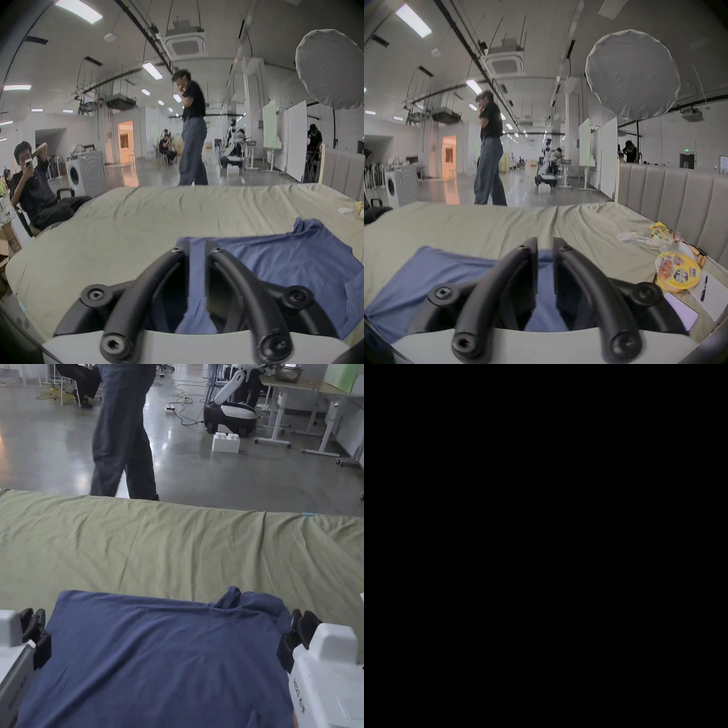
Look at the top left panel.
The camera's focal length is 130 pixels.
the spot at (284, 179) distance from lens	2.64 m
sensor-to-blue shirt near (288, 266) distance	0.26 m
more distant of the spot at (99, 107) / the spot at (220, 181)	the spot at (99, 107)
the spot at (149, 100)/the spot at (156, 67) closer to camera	the spot at (156, 67)
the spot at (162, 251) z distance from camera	0.41 m
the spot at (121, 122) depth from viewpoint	6.76 m
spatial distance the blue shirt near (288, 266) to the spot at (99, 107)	8.65 m
